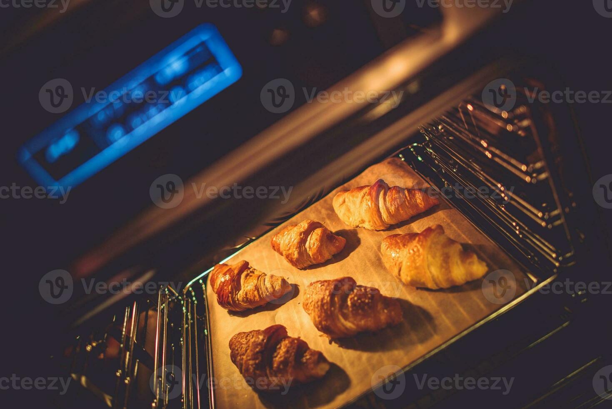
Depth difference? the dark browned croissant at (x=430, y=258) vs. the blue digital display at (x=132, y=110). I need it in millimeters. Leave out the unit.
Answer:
128
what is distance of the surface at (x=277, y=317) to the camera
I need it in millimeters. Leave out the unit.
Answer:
544
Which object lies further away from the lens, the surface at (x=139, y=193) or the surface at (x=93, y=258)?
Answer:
surface at (x=139, y=193)
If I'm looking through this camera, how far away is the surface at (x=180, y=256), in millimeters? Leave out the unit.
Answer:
240
